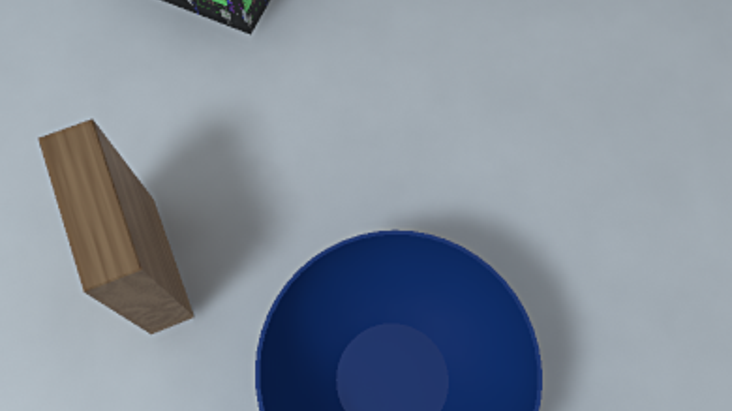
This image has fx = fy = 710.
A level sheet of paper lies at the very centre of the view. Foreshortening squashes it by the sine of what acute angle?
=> 70°
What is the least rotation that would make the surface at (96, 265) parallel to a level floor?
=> 0°
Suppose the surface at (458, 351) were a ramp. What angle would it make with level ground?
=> 44°
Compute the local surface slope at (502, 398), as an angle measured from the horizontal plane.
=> 57°
